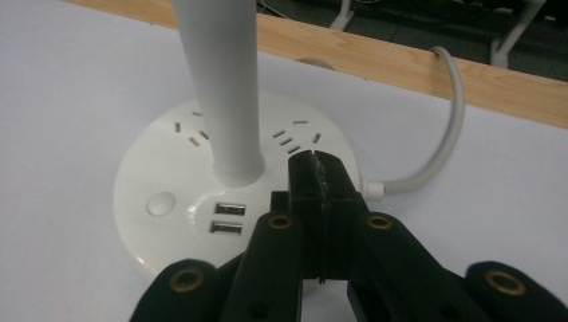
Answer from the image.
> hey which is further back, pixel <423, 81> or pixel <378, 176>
pixel <423, 81>
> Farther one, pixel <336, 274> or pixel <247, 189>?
pixel <247, 189>
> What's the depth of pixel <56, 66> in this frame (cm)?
22.9
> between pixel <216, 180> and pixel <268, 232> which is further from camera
pixel <216, 180>
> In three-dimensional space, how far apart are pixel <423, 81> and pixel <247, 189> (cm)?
22.1
